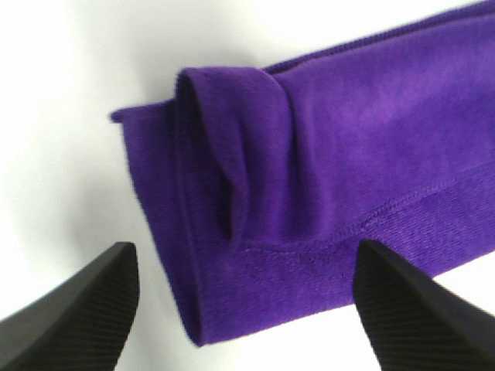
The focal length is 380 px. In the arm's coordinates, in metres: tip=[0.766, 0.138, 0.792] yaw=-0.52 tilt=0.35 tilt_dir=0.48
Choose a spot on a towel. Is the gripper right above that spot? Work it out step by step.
Towel: pixel (268, 168)
Where the gripper would land: (219, 227)
Gap right in the picture ≈ 0.019 m
Gap up in the picture ≈ 0.029 m
Picture right, in the arm's axes = (cos(yaw), sin(yaw)) = (cos(-0.52), sin(-0.52)) = (0.868, -0.497)
Picture up, in the arm's axes = (-sin(yaw), cos(yaw)) = (0.497, 0.868)
Move = gap right × picture right + gap up × picture up = 0.019 × (0.868, -0.497) + 0.029 × (0.497, 0.868) = (0.031, 0.016) m
New position = tip + move = (0.766, 0.138) + (0.031, 0.016) = (0.797, 0.154) m
Length of the move = √(0.031² + 0.016²) = 0.035 m
Lined up (within 0.02 m)? 0.035 ≥ 0.02, so no
